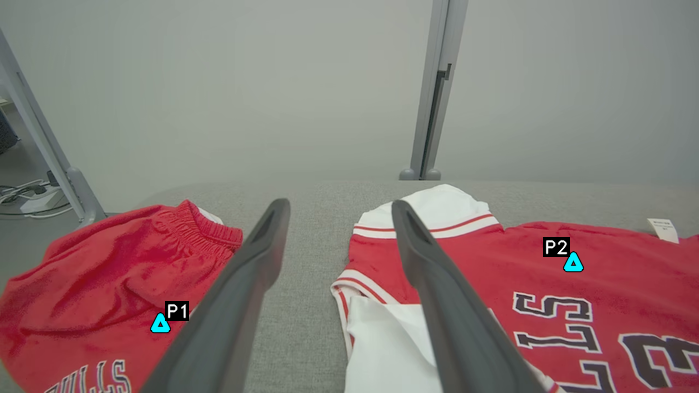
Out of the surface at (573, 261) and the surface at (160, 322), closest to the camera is the surface at (160, 322).
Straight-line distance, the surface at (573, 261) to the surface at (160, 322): 376 mm.
